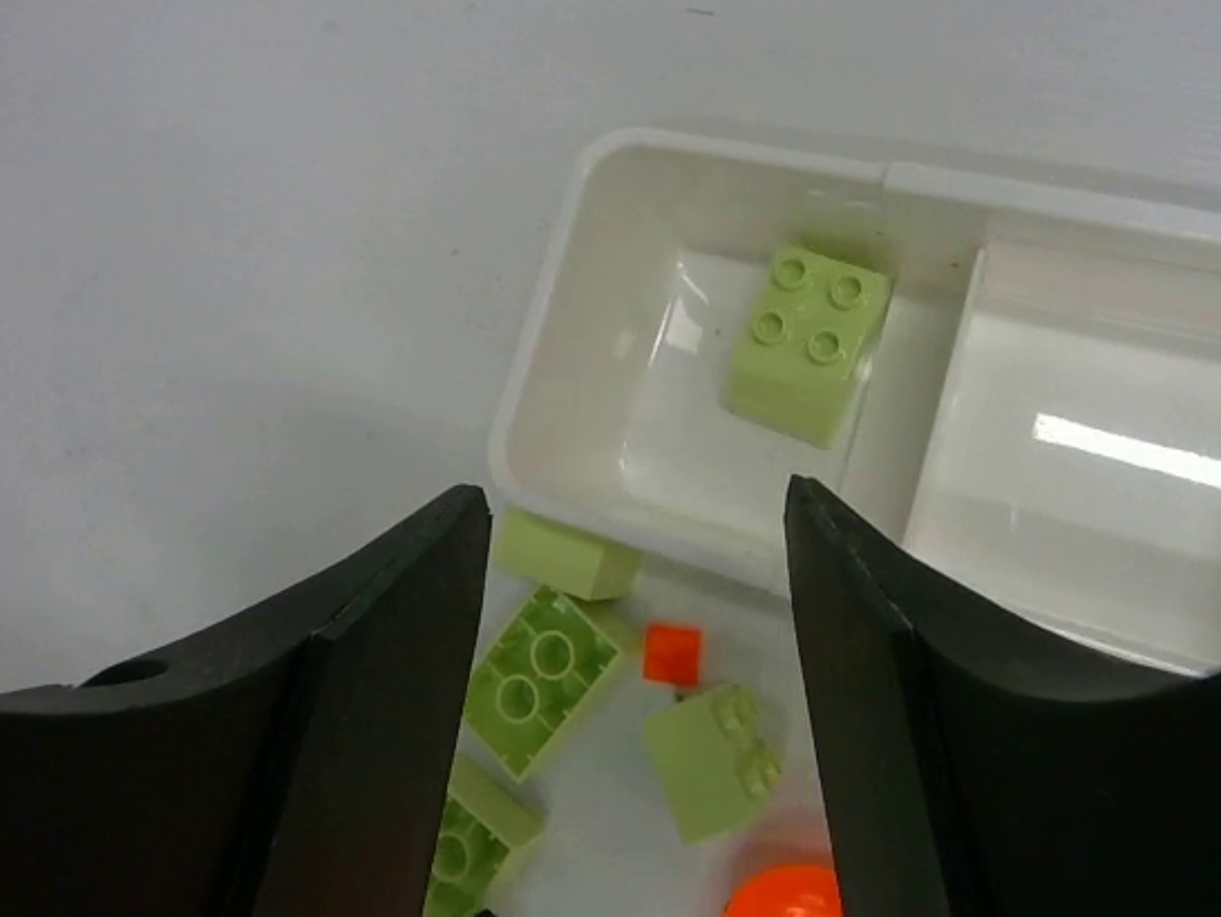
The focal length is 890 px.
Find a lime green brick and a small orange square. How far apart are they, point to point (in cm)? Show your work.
Lime green brick: pixel (819, 314), depth: about 23.8 cm
Small orange square: pixel (674, 647), depth: about 25.3 cm
Gap in the image plane: about 10.2 cm
Depth gap = 25.3 - 23.8 = 1.5 cm
Straight-line distance = sqrt(gap in the image plane^2 + depth gap^2) = sqrt(10.2^2 + 1.5^2) = 10.3 cm
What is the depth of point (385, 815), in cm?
9.4
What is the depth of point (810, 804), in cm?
23.7
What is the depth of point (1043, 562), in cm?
22.7
